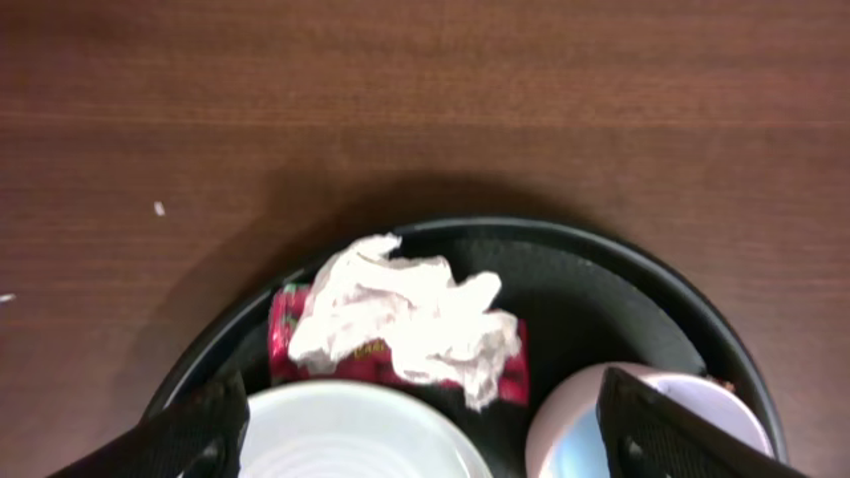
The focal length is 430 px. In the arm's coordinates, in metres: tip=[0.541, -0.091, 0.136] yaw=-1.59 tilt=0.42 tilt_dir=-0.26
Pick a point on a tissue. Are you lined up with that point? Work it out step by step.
Tissue: pixel (399, 312)
Spot straight below the gripper: (399, 301)
Error right in the picture ≈ 0.000 m
Error up in the picture ≈ -0.006 m
Picture right, in the arm's axes = (cos(yaw), sin(yaw)) = (cos(-1.59), sin(-1.59)) = (-0.019, -1.000)
Picture up, in the arm's axes = (-sin(yaw), cos(yaw)) = (1.000, -0.019)
Move = error right × picture right + error up × picture up = 0.000 × (-0.019, -1.000) + (-0.006) × (1.000, -0.019) = (-0.006, 0.000) m
Goal = tip + move = (0.541, -0.091) + (-0.006, 0.000) = (0.535, -0.091) m
Distance to move = √((-0.006)² + 0.000²) = 0.006 m
Lined up (within 0.02 m)? 0.006 < 0.02, so yes
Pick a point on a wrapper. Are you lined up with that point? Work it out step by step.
Wrapper: pixel (283, 339)
Spot straight below the gripper: (399, 301)
Error right in the picture ≈ -0.056 m
Error up in the picture ≈ -0.020 m
Picture right, in the arm's axes = (cos(yaw), sin(yaw)) = (cos(-1.59), sin(-1.59)) = (-0.019, -1.000)
Picture up, in the arm's axes = (-sin(yaw), cos(yaw)) = (1.000, -0.019)
Move = error right × picture right + error up × picture up = -0.056 × (-0.019, -1.000) + (-0.020) × (1.000, -0.019) = (-0.019, 0.056) m
Goal = tip + move = (0.541, -0.091) + (-0.019, 0.056) = (0.522, -0.035) m
Distance to move = √((-0.019)² + 0.056²) = 0.059 m
Lined up (within 0.02 m)? 0.059 ≥ 0.02, so no
